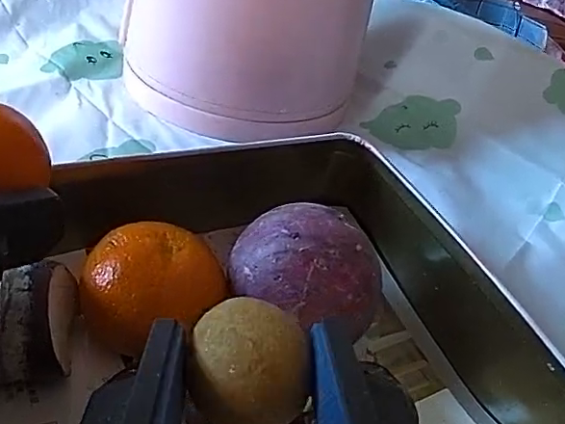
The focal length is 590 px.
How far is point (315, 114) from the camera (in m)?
0.315
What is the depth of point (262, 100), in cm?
29.7
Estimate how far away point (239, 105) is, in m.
0.297
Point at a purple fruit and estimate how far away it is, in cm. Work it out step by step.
Pixel: (302, 257)
Opposite edges: (244, 230), (379, 298)
Span in pixels = sqrt((379 - 244)**2 + (298 - 230)**2) = 151 px
True span ~ 4.8 cm
Distance from the camera = focal length * true span / span in pixels = 590 * 4.8 / 151 = 18.8 cm
